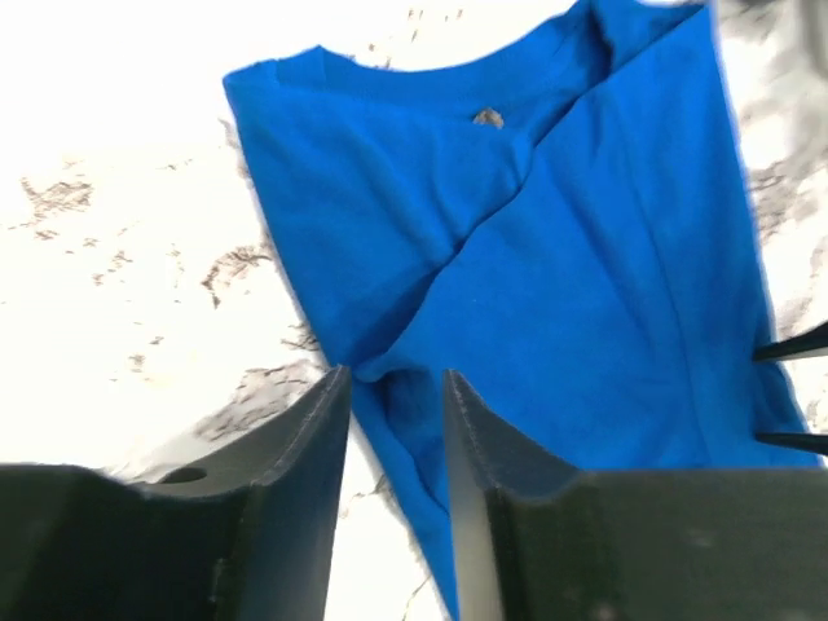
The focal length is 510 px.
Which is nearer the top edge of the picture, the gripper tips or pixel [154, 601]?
the gripper tips
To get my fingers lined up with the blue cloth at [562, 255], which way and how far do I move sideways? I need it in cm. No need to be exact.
7 centimetres right
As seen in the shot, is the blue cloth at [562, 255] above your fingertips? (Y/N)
Y
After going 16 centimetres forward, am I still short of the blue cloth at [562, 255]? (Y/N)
N
